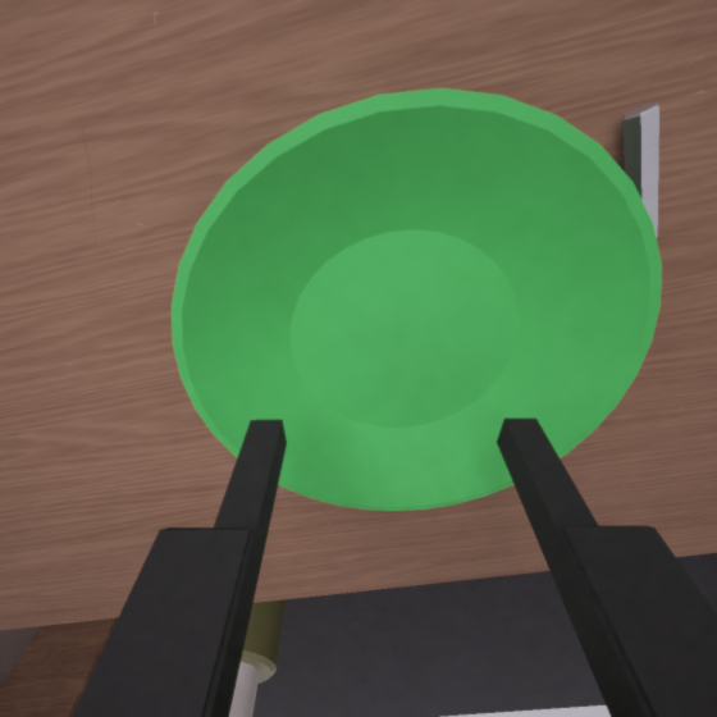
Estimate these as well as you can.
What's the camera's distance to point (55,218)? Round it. 11 cm
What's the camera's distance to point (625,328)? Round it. 11 cm
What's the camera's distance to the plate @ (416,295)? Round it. 12 cm
